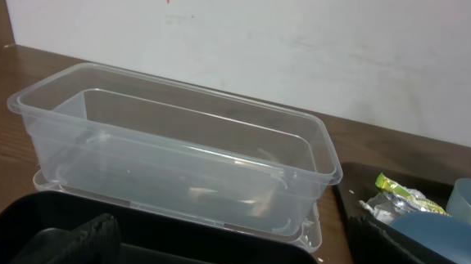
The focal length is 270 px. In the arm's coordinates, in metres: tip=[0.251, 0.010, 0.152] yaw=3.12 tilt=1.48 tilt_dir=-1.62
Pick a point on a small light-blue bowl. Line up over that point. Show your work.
Small light-blue bowl: at (454, 239)
Going straight down, the gripper lands: below the image
Offset right in the image: about 0.285 m
Offset up in the image: about 0.130 m
Image right, in the arm's axes = (cos(yaw), sin(yaw)) = (cos(3.12), sin(3.12)) = (-1.000, 0.022)
Image up, in the arm's axes = (-sin(yaw), cos(yaw)) = (-0.022, -1.000)
Move = offset right * image right + offset up * image up = 0.285 * (-1.000, 0.022) + 0.130 * (-0.022, -1.000) = (-0.288, -0.124) m
Target = tip + move = (0.251, 0.010) + (-0.288, -0.124) = (-0.037, -0.114) m
Distance to move = sqrt((-0.288)^2 + (-0.124)^2) = 0.314 m
Lined up to begin with (within 0.02 m)? 0.314 >= 0.02, so no
